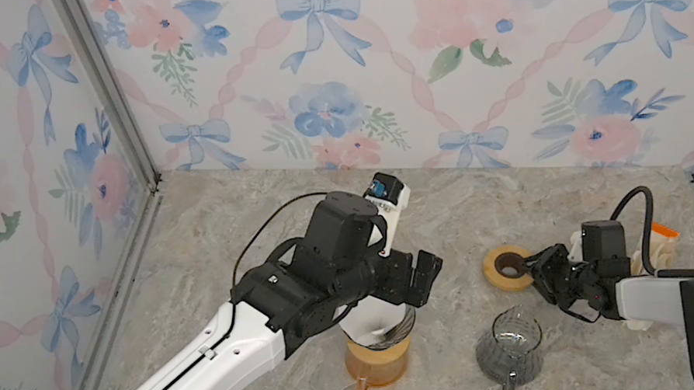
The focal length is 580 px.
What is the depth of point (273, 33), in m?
1.015
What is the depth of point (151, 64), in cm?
105.8
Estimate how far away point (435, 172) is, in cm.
124.4
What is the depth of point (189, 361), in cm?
48.1
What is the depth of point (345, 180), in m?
1.229
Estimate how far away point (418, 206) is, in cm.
118.3
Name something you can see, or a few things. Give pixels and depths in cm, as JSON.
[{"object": "grey glass carafe", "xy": [511, 355], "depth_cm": 88.1}, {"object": "orange glass carafe", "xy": [367, 367], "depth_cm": 87.9}]
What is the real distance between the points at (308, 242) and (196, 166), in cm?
76.3
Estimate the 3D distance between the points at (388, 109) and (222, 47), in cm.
32.8
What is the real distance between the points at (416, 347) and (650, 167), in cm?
67.4
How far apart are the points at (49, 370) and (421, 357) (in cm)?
59.7
